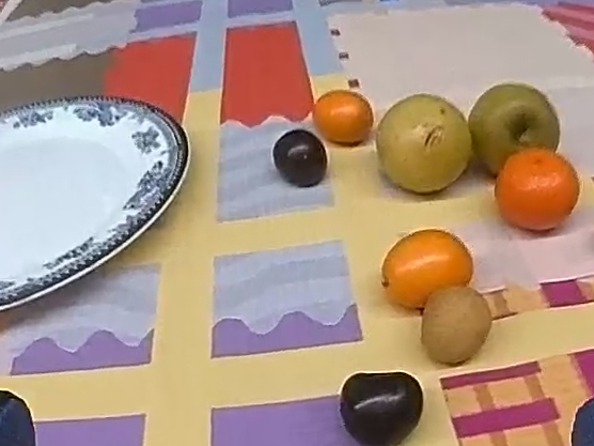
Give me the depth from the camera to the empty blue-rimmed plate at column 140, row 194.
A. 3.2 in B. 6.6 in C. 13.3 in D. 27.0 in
C. 13.3 in

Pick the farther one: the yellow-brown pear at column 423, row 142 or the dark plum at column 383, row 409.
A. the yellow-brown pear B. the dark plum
A. the yellow-brown pear

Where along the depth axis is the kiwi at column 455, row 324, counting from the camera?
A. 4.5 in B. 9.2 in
B. 9.2 in

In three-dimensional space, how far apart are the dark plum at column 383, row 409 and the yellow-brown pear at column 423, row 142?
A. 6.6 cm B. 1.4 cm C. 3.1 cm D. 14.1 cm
D. 14.1 cm

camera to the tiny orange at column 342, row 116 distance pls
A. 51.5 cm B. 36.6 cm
B. 36.6 cm

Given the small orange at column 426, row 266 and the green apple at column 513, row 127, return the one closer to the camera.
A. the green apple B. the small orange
B. the small orange

